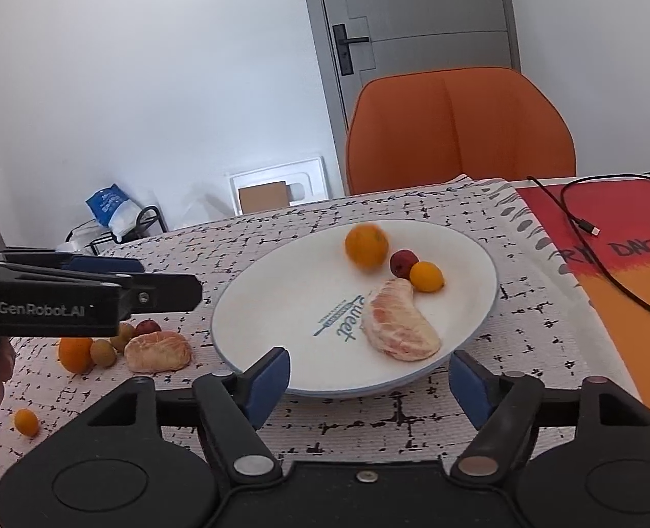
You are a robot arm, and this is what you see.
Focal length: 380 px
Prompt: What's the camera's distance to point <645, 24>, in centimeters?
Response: 51.1

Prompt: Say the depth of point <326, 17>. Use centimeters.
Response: 141.0

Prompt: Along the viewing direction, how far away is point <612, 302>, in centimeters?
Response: 23.5

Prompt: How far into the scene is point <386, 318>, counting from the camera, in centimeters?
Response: 24.9

